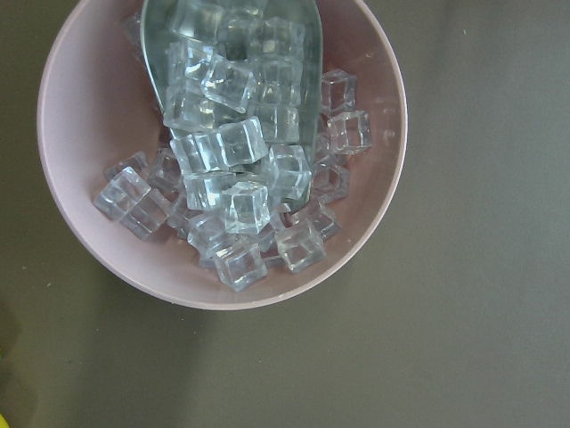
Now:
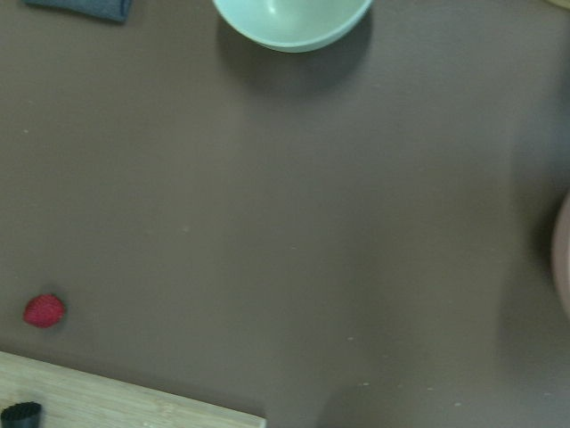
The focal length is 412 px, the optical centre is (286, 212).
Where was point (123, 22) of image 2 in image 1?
out of view
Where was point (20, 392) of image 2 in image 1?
out of view
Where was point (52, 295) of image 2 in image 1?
out of view
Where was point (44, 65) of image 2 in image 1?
out of view
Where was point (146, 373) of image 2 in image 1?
out of view
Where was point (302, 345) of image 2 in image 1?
out of view
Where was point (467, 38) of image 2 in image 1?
out of view
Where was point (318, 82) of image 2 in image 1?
out of view
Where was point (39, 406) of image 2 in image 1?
out of view
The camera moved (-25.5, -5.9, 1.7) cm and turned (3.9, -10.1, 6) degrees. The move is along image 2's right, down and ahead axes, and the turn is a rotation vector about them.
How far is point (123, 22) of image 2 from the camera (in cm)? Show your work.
In image 1: out of view, so can't triangulate
Estimated depth ≈ 38.2 cm
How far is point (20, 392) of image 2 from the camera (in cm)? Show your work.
In image 1: out of view, so can't triangulate
Estimated depth ≈ 39.5 cm
